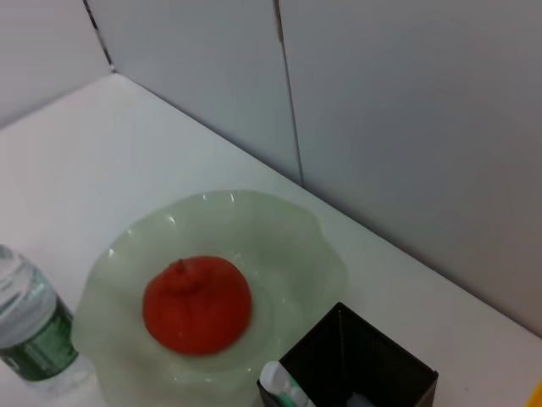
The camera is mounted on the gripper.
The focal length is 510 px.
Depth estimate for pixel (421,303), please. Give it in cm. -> 43.5 centimeters
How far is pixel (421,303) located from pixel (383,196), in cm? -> 9.9 centimeters
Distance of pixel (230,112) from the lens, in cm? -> 59.2 centimeters
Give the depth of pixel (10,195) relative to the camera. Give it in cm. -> 61.8 centimeters
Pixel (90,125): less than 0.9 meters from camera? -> Yes
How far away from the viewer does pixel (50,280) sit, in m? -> 0.513 meters
